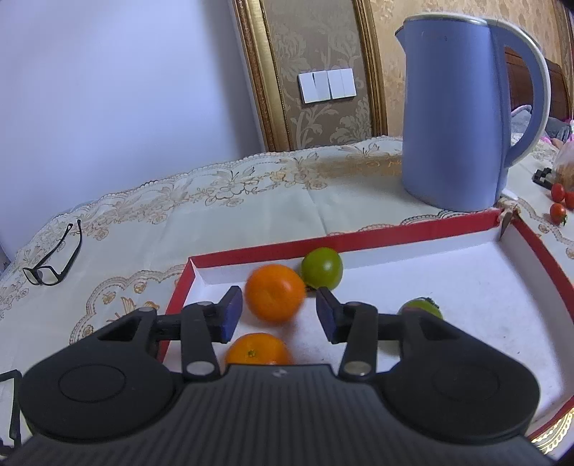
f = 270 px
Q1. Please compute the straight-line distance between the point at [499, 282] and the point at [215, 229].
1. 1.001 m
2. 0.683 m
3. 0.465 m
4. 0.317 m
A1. 4.

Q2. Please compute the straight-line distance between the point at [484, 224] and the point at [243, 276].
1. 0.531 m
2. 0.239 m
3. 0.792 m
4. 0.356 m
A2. 2.

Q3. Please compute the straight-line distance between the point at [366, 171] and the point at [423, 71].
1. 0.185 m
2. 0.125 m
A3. 1.

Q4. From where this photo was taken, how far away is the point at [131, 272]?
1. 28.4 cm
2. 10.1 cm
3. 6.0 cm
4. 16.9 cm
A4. 1.

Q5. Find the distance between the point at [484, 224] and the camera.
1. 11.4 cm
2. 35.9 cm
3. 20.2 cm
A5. 3.

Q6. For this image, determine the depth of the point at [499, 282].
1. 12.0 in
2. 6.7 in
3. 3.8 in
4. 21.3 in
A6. 2.

